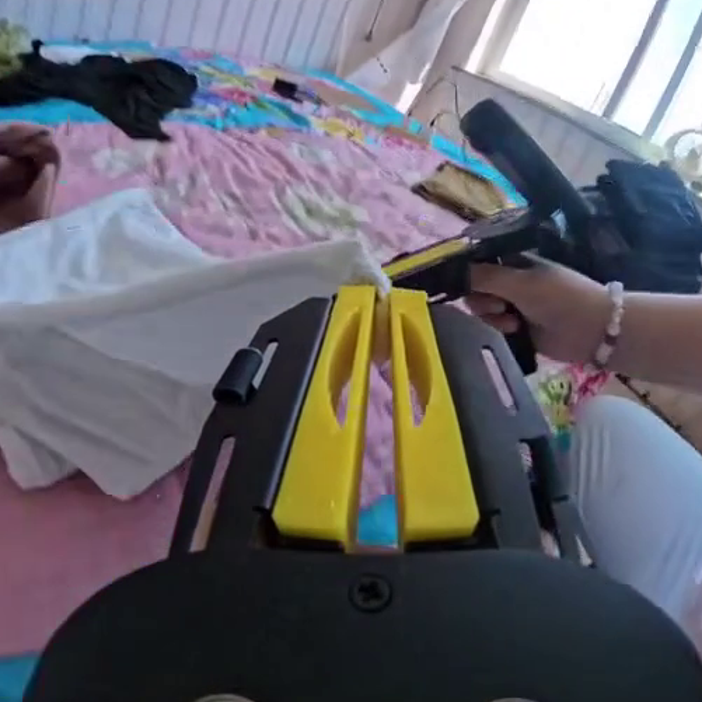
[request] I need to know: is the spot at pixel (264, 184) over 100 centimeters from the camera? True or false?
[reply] False
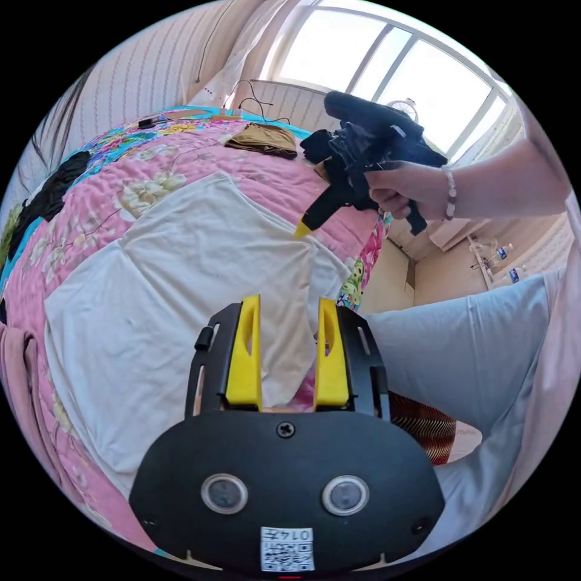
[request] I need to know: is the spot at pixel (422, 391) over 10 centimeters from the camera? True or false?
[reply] True
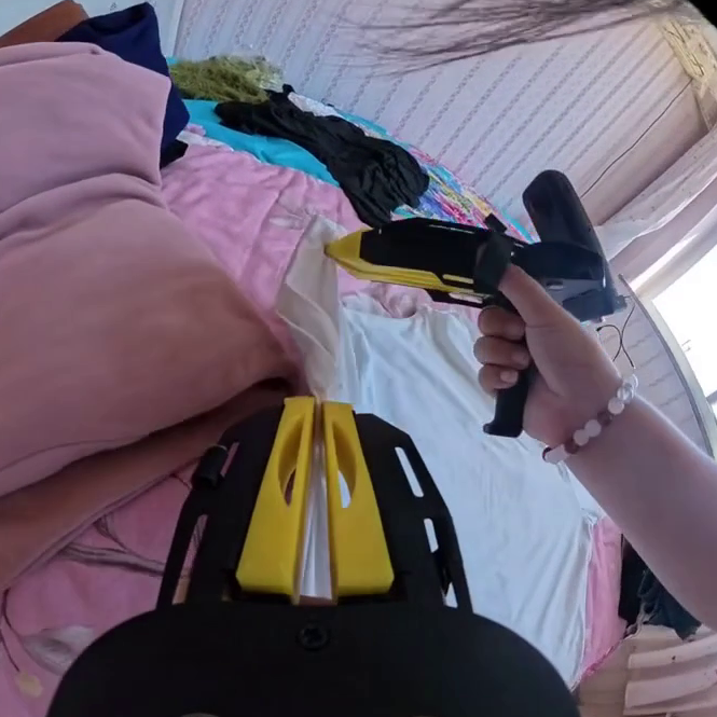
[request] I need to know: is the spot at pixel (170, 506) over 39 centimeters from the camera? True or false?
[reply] False
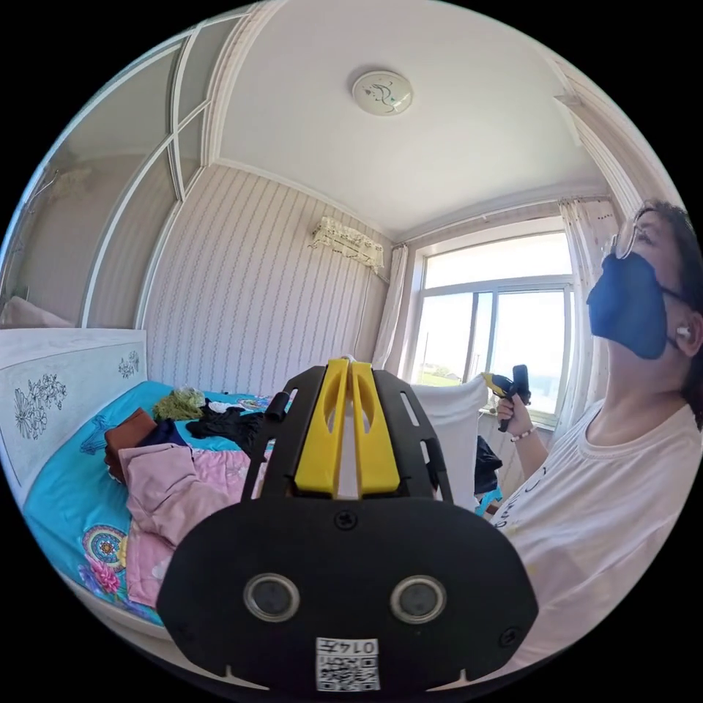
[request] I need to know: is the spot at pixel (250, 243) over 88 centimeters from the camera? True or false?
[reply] True
